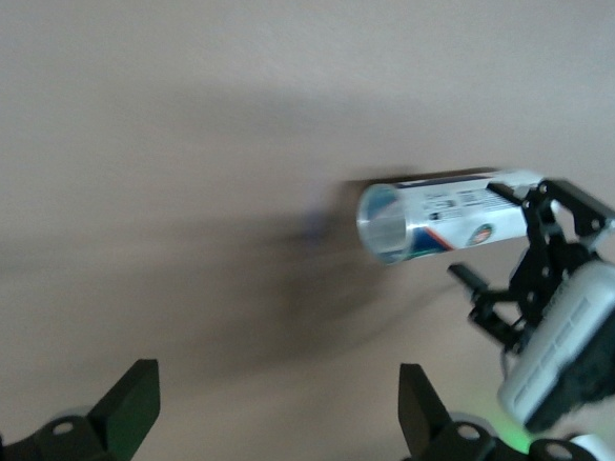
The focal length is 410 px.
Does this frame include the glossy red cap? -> no
